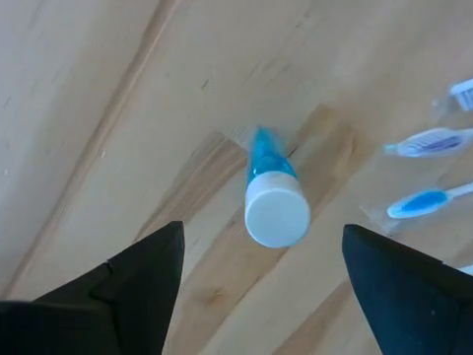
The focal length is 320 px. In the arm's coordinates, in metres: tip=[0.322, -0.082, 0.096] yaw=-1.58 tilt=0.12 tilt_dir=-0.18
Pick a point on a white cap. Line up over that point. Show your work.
White cap: at (277, 209)
Where the gripper would land: (264, 236)
Offset right in the image ≈ 0.004 m
Offset up in the image ≈ 0.010 m
Image right, in the arm's axes = (cos(yaw), sin(yaw)) = (cos(-1.58), sin(-1.58)) = (-0.009, -1.000)
Image up, in the arm's axes = (-sin(yaw), cos(yaw)) = (1.000, -0.009)
Move = offset right × image right + offset up × image up = 0.004 × (-0.009, -1.000) + 0.010 × (1.000, -0.009) = (0.010, -0.004) m
Target = tip + move = (0.322, -0.082) + (0.010, -0.004) = (0.332, -0.086) m
Length of the move = √(0.010² + (-0.004)²) = 0.011 m
Lined up already (within 0.02 m)? 0.011 < 0.02, so yes
